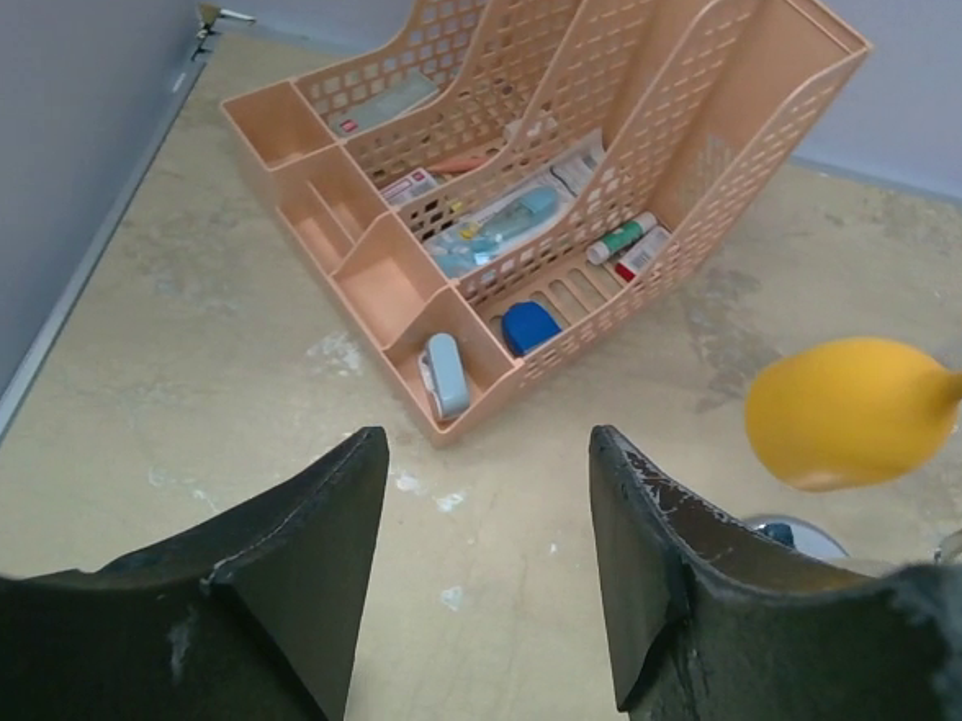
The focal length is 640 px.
1. Can you confirm the organiser at pixel (696, 54) lies to the right of the end effector?
yep
2. How far must the end effector move forward until its tips are level with the organiser at pixel (696, 54)? A rough figure will do.
36 cm
